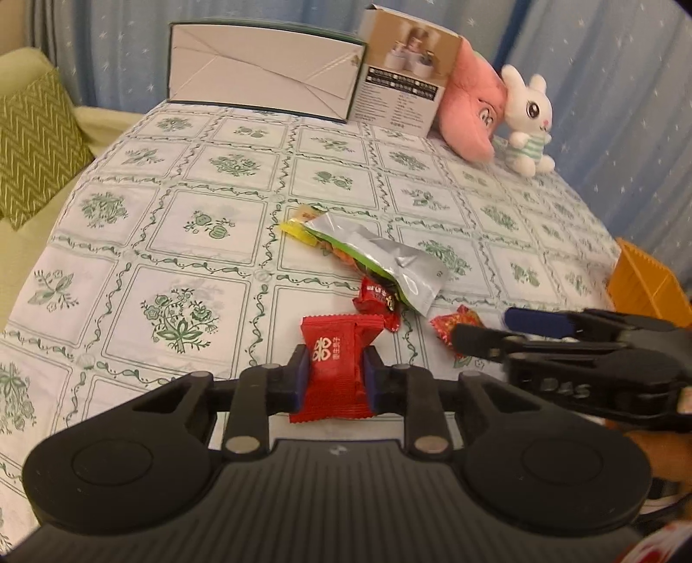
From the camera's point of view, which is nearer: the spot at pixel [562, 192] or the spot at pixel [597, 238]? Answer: the spot at pixel [597, 238]
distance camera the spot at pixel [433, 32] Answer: about 35 centimeters
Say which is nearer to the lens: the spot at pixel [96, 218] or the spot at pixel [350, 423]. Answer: the spot at pixel [350, 423]
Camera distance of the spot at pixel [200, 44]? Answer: about 33 centimeters
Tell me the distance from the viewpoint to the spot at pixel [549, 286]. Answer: about 30 centimeters
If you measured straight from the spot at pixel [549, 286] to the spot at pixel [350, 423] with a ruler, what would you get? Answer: about 27 centimeters
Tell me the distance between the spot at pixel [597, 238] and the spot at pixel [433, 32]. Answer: about 43 centimeters
